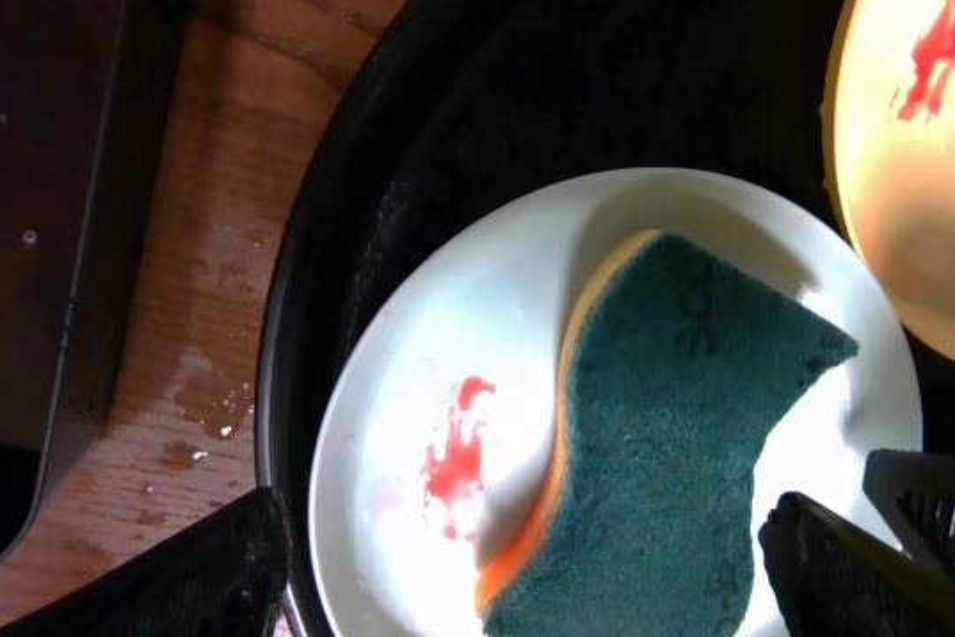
Q: Sideways adjustment for the sponge at (703, 440), in meters? Tell me briefly.
A: It comes to 0.047 m right.
Q: How far away from the viewer does the sponge at (703, 440) sit, in meters? Tell me briefly.
A: I'd say 0.152 m.
